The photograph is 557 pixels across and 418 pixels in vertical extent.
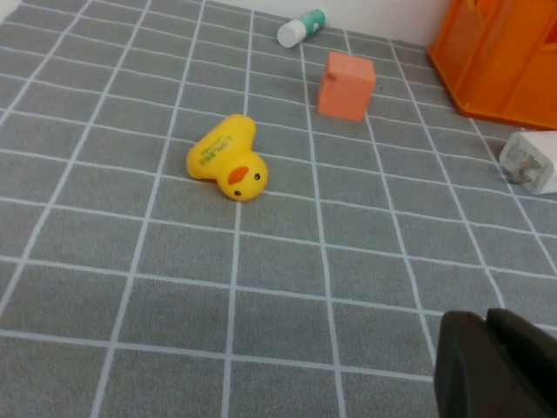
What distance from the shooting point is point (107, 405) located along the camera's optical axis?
19.9 cm

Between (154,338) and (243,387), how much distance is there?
0.043m

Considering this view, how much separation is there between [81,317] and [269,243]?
3.99 inches

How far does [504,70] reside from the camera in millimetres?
418

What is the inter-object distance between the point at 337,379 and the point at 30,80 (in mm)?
280

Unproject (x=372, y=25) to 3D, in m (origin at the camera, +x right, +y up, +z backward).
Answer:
(0.099, 0.195, -0.543)

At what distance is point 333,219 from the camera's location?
0.308m

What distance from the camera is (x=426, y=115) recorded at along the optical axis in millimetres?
433

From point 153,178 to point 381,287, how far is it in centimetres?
14.2

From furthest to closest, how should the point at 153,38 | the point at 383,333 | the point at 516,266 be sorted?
the point at 153,38 → the point at 516,266 → the point at 383,333

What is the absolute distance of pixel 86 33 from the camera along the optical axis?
42.1cm

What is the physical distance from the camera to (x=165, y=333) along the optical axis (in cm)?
22.7

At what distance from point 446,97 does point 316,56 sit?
0.122 meters

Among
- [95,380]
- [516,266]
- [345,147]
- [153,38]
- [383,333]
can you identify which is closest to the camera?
[95,380]

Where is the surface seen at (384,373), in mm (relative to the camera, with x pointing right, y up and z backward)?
(48, -70, -234)

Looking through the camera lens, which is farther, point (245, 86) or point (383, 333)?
point (245, 86)

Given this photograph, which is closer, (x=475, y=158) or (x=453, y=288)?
(x=453, y=288)

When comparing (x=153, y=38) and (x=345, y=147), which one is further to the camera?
(x=153, y=38)

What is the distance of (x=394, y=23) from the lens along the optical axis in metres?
0.542

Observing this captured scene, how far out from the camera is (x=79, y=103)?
346mm

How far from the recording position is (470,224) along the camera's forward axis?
33.1 centimetres

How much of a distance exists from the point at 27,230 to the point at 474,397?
0.233 meters

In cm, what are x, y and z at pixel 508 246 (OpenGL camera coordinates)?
(14.2, -1.9, -32.1)
